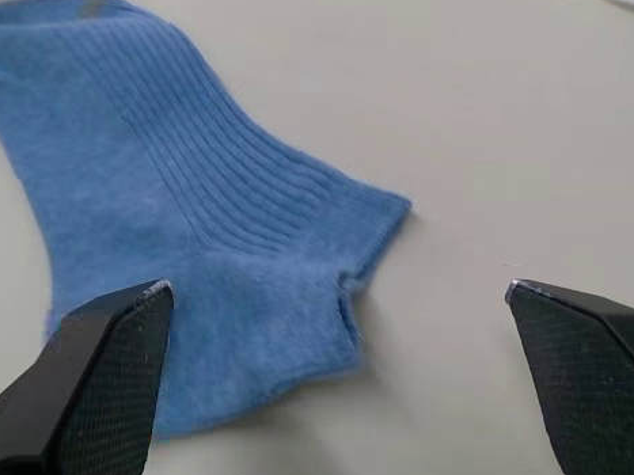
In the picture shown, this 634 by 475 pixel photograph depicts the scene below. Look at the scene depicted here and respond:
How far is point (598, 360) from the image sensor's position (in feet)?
0.248

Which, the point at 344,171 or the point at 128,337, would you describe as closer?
the point at 128,337

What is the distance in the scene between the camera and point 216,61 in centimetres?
19.9

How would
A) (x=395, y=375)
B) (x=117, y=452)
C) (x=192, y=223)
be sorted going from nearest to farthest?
(x=117, y=452) → (x=395, y=375) → (x=192, y=223)

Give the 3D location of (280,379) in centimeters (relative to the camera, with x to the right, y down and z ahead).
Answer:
(-0.9, 3.3, 12.2)

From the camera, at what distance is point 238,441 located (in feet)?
0.384

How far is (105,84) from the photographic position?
0.605 ft

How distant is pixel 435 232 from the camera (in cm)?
14.3

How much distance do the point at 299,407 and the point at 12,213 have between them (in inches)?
4.54

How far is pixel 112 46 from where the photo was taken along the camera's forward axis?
189 millimetres

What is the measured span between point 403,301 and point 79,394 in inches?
3.39

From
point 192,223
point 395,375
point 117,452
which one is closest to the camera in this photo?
point 117,452

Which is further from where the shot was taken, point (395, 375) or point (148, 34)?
point (148, 34)

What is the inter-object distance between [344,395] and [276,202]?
6.1 cm

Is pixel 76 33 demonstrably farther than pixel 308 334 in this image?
Yes

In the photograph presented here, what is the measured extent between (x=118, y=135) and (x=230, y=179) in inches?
1.85

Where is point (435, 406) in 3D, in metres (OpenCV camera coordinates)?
(0.025, 0.036, 0.114)

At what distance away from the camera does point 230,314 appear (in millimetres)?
135

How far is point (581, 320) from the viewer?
0.080 m

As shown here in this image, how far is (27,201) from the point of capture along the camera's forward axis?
16.9 cm

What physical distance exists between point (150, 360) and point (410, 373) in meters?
0.059

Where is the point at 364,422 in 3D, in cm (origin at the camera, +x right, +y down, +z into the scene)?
(1.0, 4.1, 11.6)

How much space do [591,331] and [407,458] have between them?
5.1cm
